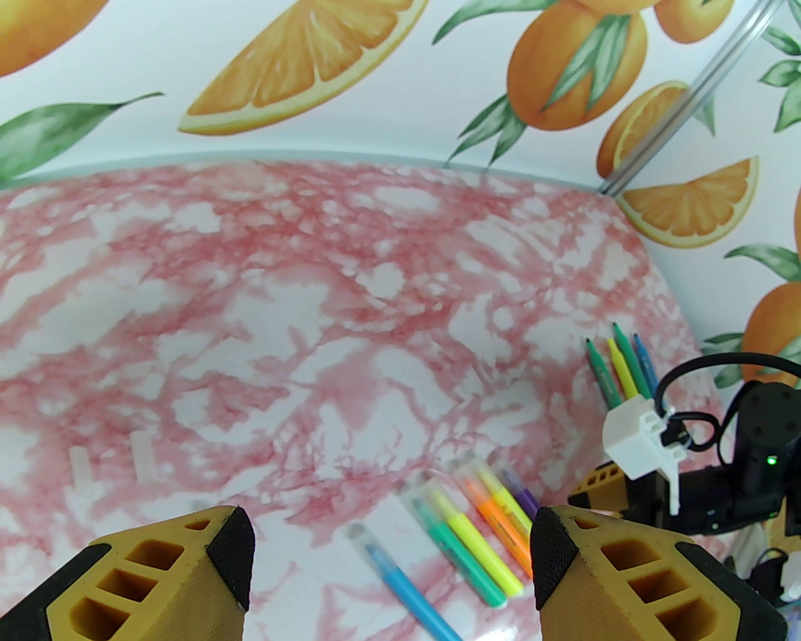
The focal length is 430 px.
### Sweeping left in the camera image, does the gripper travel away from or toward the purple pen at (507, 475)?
away from

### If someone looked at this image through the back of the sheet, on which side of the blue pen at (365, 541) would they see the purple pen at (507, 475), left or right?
left

